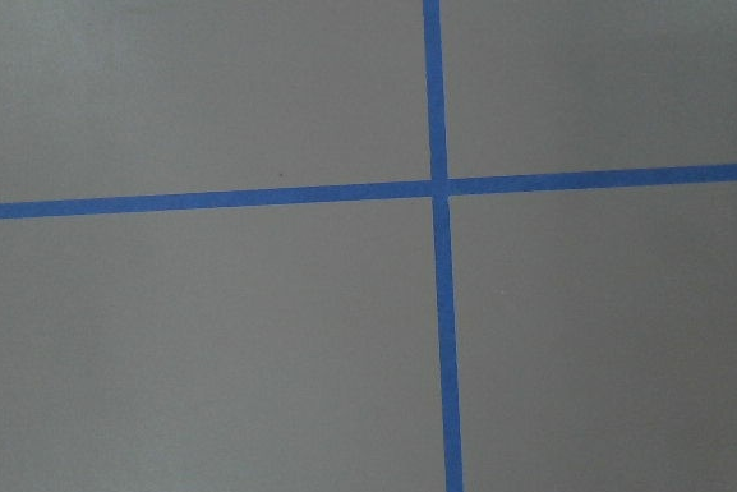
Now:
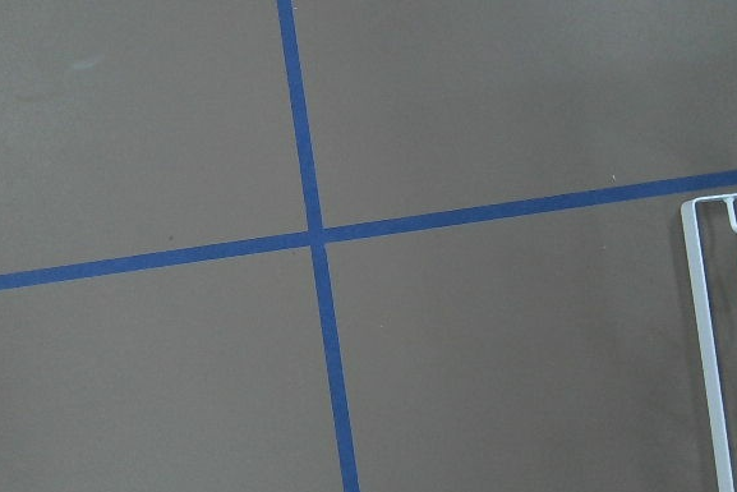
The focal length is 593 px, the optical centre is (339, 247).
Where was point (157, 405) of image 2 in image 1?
[253, 351]
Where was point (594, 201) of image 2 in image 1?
out of view
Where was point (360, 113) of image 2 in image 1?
[503, 51]
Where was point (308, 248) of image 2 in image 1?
[429, 199]
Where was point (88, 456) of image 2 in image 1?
[179, 396]
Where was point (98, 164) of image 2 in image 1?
[208, 88]
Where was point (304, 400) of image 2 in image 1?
[410, 363]
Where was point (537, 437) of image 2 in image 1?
[665, 431]
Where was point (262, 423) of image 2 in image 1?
[363, 382]
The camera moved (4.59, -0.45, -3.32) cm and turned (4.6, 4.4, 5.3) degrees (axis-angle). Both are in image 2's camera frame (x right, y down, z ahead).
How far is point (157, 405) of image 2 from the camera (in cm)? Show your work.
Same point in image 1: (253, 351)
Lens distortion: small
With the camera's turn undone = (253, 351) rotated by (-4.6, -4.4, -5.3) degrees = (217, 413)
Parallax in x = 217 − 157 = 60 px
Pixels from centre = 217 − 339 = -122 px
Depth = (focal length × move right − pixels from centre × move ahead) / parallax = (593 × 4.59 − (-122) × (-3.32)) / 60 = (2721.87 − 405.04) / 60 = 2316.83 / 60 = 38.6 cm
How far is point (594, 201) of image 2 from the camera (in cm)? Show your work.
Same point in image 1: out of view, so can't triangulate
Estimated depth ≈ 39.5 cm
